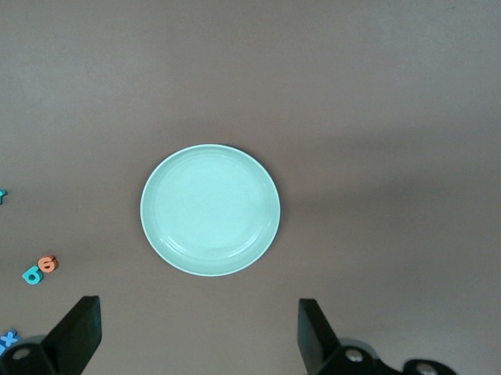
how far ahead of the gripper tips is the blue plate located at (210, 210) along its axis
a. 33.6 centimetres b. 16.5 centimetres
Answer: a
